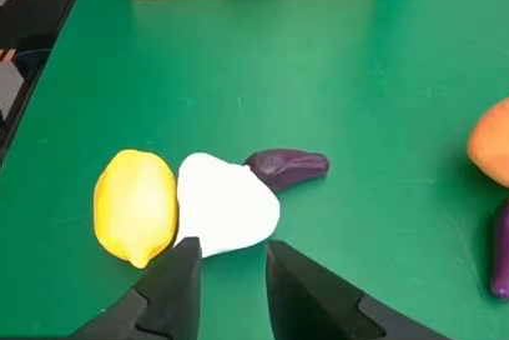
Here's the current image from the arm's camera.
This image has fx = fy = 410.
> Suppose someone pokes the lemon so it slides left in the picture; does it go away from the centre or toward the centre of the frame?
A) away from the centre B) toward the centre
A
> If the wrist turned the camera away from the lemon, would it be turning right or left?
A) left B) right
B
